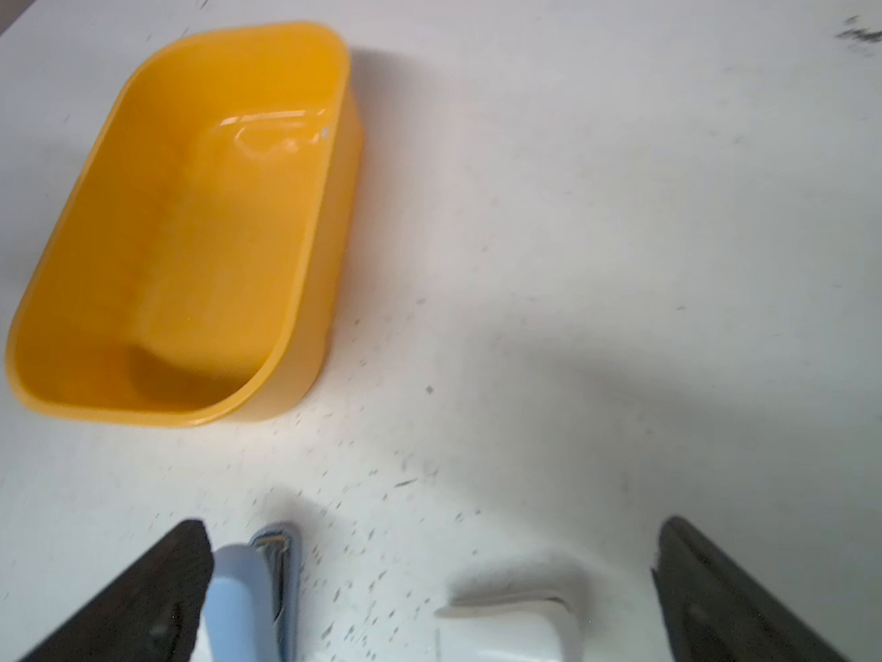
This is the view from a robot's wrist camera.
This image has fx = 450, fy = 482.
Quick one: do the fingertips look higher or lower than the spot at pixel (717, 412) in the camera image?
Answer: Lower
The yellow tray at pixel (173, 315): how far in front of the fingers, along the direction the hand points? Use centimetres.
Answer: 20
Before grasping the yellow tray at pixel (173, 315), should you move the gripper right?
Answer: No
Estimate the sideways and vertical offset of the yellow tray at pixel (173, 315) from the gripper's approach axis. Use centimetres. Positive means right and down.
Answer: (-17, 7)
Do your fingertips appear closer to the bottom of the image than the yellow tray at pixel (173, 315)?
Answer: Yes
